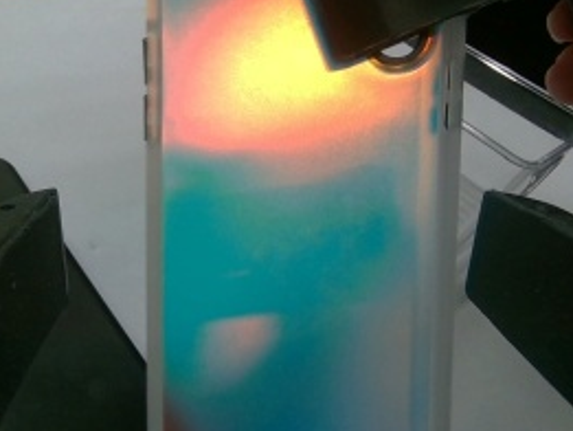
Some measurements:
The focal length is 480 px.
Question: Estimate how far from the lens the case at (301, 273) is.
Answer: about 0.116 m

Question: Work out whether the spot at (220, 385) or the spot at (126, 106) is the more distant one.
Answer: the spot at (126, 106)

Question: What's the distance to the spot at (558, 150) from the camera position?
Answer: about 0.268 m

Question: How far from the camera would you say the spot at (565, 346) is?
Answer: about 0.086 m

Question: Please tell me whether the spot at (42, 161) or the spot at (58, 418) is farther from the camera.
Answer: the spot at (42, 161)

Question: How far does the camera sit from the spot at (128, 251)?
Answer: about 0.211 m

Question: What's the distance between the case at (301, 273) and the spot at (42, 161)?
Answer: about 0.179 m

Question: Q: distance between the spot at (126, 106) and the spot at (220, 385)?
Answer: about 0.220 m

